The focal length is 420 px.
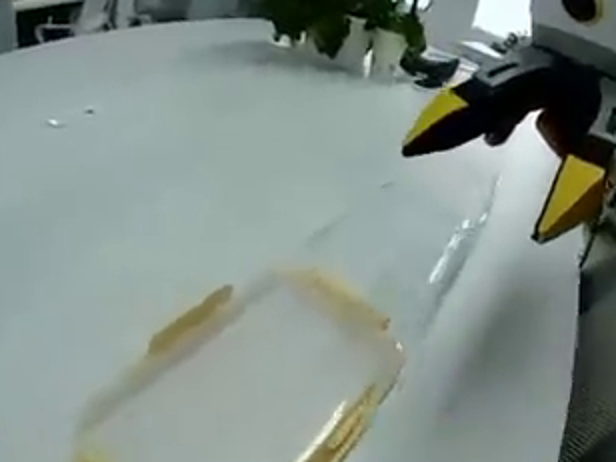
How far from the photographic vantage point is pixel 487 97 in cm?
22.3

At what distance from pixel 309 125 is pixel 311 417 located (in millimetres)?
416

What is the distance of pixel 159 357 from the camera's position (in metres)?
0.21

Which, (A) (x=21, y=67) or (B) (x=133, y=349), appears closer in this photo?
(B) (x=133, y=349)

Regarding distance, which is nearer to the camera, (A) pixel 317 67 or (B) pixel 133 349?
(B) pixel 133 349

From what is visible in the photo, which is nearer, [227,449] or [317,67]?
[227,449]

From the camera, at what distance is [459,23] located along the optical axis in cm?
500.7

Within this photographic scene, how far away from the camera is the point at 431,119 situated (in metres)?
0.22

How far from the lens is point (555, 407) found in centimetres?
23.7

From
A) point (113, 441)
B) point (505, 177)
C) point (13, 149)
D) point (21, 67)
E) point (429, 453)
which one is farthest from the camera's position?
point (21, 67)

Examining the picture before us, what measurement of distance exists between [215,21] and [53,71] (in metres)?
0.80

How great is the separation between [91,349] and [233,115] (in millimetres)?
388

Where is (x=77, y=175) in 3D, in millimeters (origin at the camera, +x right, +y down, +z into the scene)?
(-215, -59, 354)

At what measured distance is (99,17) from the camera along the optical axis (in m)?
2.48

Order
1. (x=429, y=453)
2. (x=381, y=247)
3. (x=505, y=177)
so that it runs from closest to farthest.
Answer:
(x=429, y=453) → (x=381, y=247) → (x=505, y=177)

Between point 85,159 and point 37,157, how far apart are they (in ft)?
0.19

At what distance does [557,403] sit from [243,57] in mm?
836

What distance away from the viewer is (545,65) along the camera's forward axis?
224 mm

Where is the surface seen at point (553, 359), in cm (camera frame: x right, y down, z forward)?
(19.0, 9.2, 27.6)

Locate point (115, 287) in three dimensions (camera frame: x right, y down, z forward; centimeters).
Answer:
(-12.4, 3.3, 25.1)

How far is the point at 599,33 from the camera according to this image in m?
0.18

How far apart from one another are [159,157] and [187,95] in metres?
0.21

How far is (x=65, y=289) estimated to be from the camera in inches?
9.41
